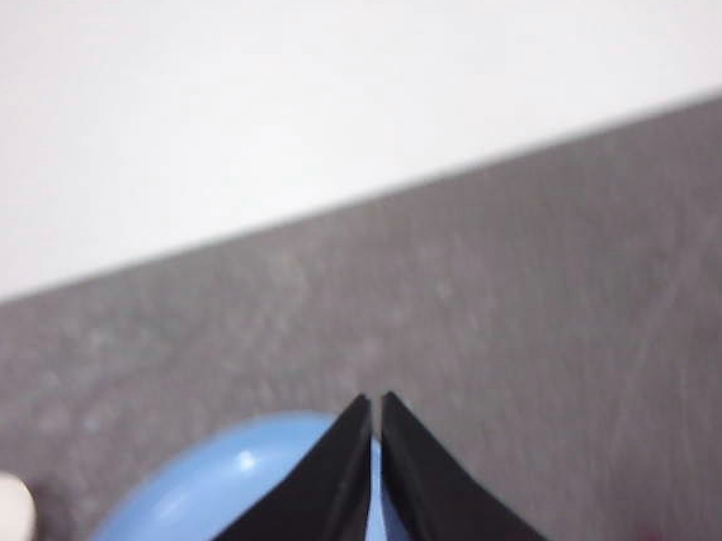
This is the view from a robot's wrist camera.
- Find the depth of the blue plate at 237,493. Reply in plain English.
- Somewhere near 0.355 m.
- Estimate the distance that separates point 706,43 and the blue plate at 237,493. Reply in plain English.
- ~0.657 m
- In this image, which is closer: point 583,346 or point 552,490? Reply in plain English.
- I'd say point 552,490.
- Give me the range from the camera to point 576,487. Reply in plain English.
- The depth is 0.285 m.
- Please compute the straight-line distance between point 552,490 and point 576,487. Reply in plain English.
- Around 0.012 m, point to point.
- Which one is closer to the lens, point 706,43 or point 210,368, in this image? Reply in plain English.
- That would be point 210,368.
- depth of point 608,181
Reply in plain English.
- It's 0.562 m away.
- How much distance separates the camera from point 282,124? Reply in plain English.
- I'd say 0.701 m.
